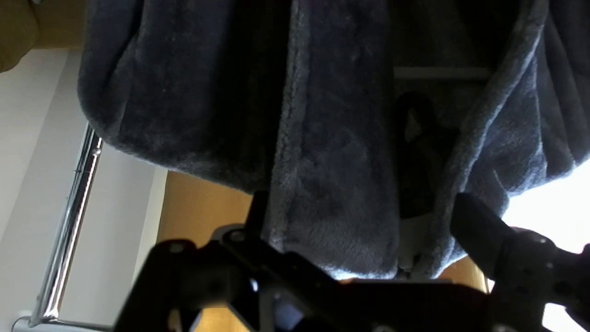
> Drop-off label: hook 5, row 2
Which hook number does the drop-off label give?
The label gives hook 5.
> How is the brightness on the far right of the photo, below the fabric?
Very bright and overexposed
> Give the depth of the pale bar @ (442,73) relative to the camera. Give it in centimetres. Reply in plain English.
The depth is 28.2 centimeters.
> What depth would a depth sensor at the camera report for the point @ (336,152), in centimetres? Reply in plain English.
Roughly 20.6 centimeters.
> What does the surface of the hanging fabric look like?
It looks soft and fuzzy, like plush fleece.
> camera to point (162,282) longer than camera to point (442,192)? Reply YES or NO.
NO.
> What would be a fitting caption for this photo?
A robot gripper reaches toward dark, plush fabric hanging near a shiny metal rail.
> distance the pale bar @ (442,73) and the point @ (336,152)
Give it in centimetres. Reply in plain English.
About 14.2 centimeters apart.
